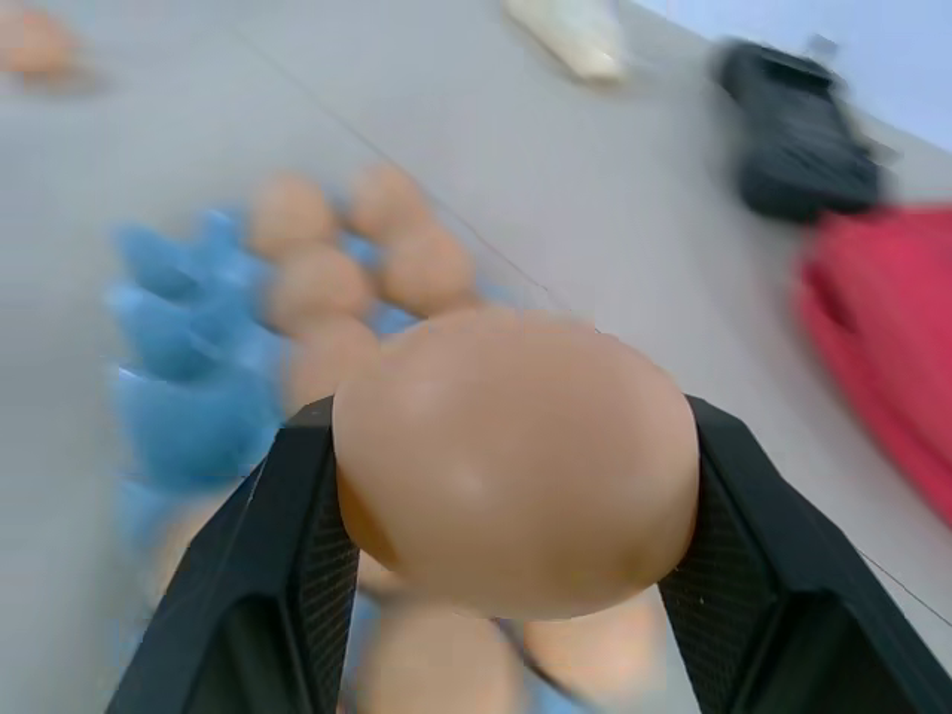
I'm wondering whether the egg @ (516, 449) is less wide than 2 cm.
Nope.
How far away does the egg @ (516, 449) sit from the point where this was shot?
6.8 cm.
